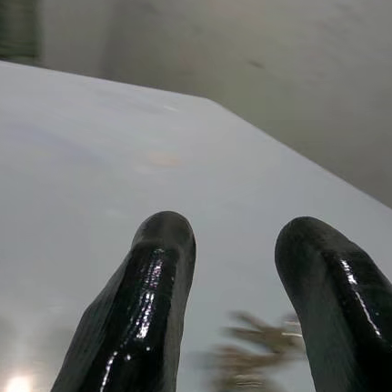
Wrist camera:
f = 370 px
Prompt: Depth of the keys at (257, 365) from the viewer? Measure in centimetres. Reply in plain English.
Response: From the lens, the keys at (257, 365) is about 20.5 centimetres away.

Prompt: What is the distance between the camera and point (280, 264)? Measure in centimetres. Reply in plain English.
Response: The camera sees point (280, 264) at a depth of 10.2 centimetres.

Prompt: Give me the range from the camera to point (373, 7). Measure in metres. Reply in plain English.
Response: The distance from the camera to point (373, 7) is 0.848 metres.

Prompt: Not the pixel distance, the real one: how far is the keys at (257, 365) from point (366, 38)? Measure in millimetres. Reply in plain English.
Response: The real-world distance between the keys at (257, 365) and point (366, 38) is approximately 887 millimetres.

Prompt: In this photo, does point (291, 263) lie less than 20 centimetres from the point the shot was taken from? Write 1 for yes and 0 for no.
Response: 1

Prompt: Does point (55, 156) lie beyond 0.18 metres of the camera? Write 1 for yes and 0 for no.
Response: 1

